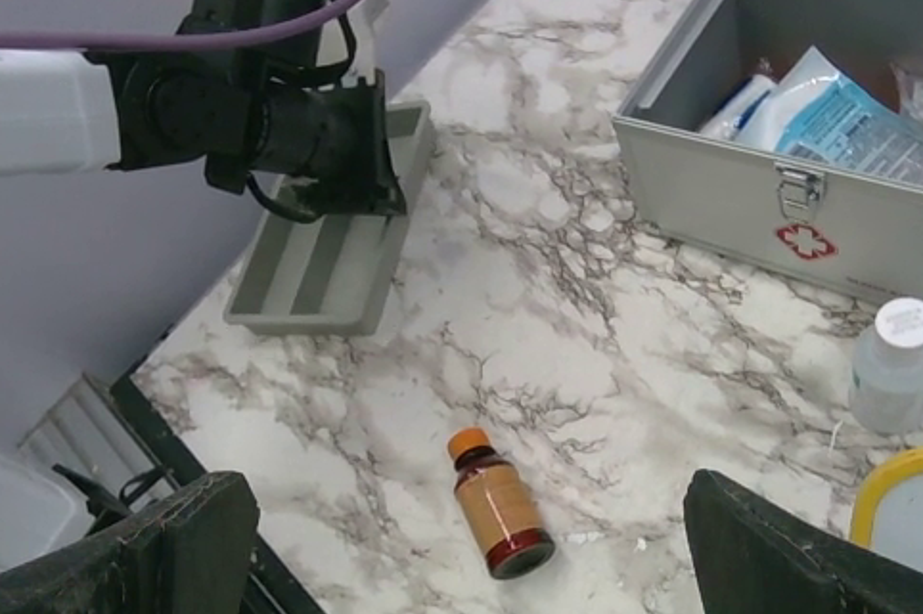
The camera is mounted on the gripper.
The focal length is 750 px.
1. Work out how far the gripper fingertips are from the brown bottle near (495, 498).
32.7 cm.
